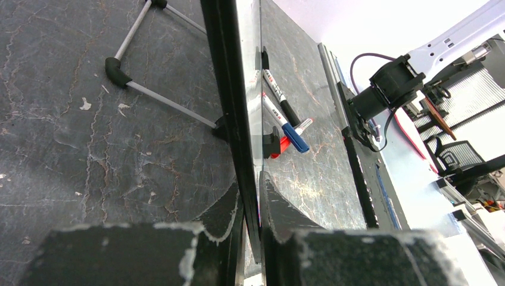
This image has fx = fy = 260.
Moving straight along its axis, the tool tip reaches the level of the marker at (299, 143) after 11.5cm.
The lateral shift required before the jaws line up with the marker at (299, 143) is 5.3cm to the right.
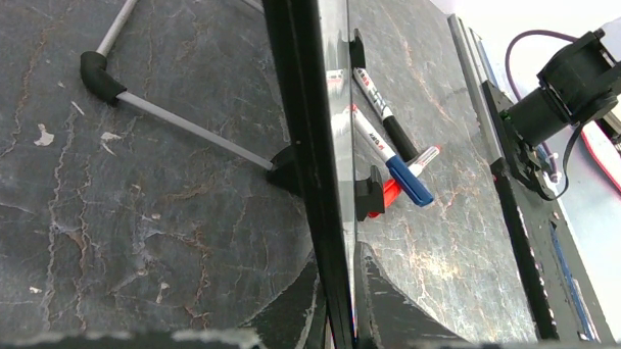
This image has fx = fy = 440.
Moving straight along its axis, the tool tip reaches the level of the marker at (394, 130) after 19.3cm.
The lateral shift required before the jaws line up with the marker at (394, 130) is 4.0cm to the right.
